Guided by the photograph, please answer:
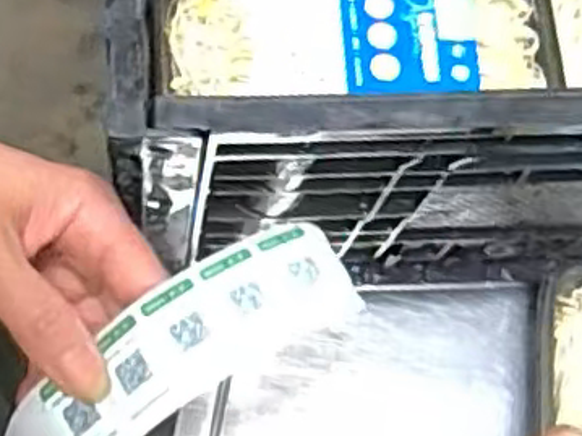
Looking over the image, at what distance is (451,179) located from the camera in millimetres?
401

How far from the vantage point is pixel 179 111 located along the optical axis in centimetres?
32.5

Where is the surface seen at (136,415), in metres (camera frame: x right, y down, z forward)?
(-0.050, 0.064, 0.312)

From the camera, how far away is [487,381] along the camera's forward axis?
0.580m

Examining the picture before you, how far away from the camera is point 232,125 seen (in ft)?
1.078

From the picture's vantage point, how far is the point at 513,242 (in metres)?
0.512

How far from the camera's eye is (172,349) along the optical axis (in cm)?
31.8

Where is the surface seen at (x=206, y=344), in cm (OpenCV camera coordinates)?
(-2.8, 4.1, 31.7)

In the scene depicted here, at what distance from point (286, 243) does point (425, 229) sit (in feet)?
0.529

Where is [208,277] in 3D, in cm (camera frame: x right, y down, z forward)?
(-2.8, 2.0, 32.9)

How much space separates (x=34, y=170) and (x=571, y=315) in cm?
32.4

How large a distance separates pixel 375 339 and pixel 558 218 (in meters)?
0.145

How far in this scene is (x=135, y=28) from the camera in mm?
334

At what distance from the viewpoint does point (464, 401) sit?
0.576m

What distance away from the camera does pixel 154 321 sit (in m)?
0.324
